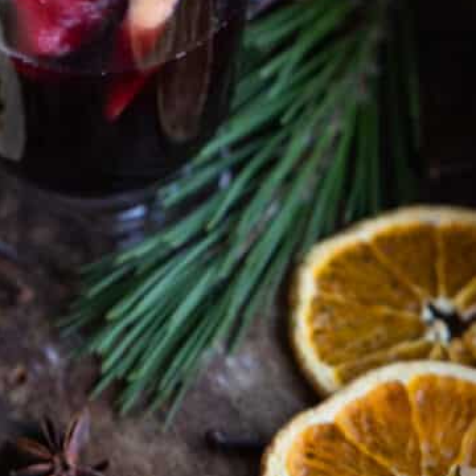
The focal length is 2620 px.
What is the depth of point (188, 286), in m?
0.600
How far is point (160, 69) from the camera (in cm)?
56.6
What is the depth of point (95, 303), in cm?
59.9
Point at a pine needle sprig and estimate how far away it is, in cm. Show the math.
Pixel: (258, 192)
Endpoints: (99, 390), (401, 9)
Size in pixels = sqrt((401 - 99)^2 + (390 - 9)^2) = 486 px
Actual size: about 11.4 cm
Depth = focal length * actual size / size in pixels = 2620 * 11.4 / 486 = 61.5 cm
